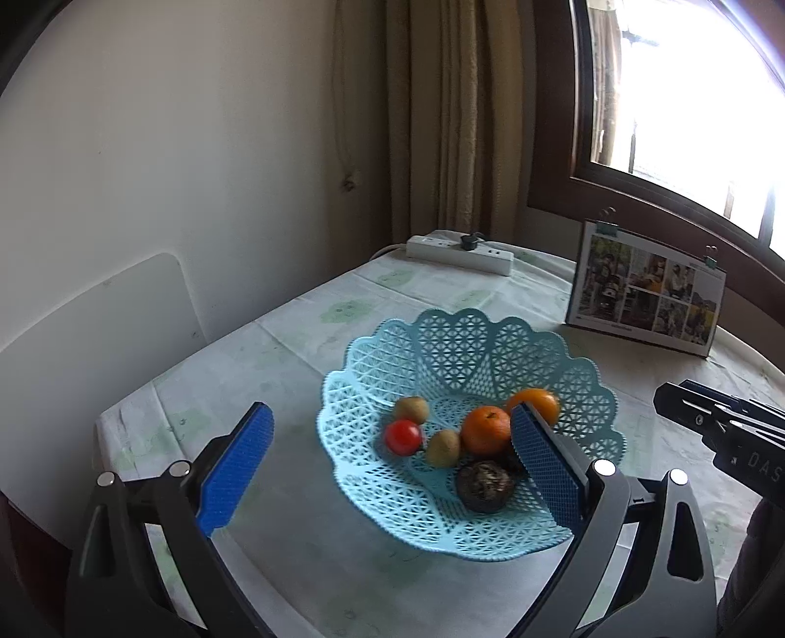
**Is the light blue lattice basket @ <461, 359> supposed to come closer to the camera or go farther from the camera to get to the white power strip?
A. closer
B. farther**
B.

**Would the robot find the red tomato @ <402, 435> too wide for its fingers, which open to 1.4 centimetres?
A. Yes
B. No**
A.

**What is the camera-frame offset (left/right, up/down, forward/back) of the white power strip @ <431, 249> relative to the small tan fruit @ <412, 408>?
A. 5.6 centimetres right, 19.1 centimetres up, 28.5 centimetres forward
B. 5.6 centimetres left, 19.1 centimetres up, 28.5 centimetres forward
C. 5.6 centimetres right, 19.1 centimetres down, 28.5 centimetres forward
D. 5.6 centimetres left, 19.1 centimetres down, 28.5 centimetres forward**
A.

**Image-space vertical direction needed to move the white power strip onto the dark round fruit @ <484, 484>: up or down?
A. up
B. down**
B.

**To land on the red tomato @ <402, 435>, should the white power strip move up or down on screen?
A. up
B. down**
B.

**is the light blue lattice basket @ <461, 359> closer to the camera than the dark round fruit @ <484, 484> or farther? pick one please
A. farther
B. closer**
A.

